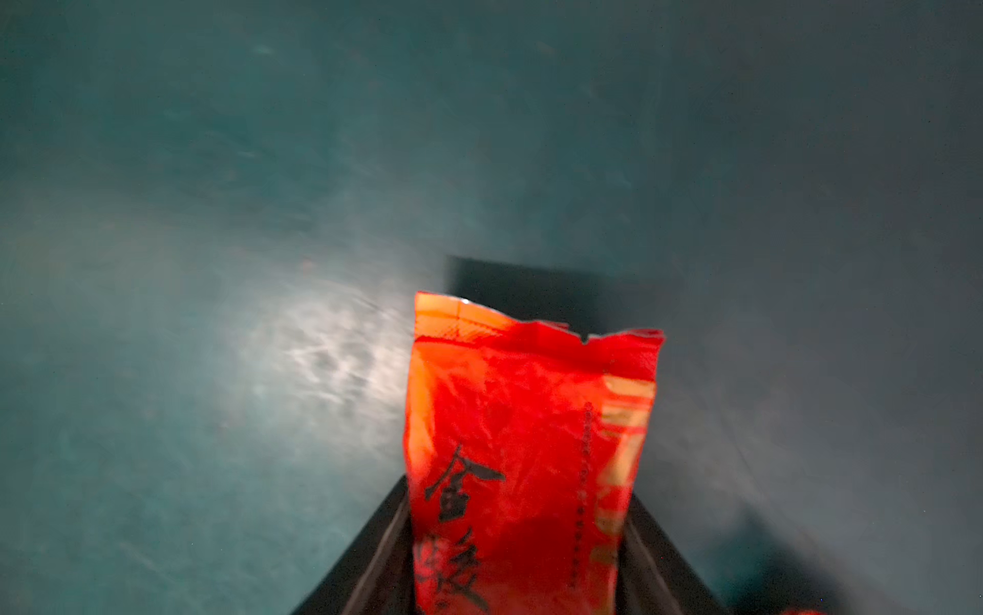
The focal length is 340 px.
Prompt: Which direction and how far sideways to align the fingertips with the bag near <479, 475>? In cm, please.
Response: To be in line with the bag near <479, 475>, the fingertips should slide 0.4 cm to the left.

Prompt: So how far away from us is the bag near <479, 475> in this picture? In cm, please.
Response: The distance from the camera to the bag near <479, 475> is 6.6 cm.

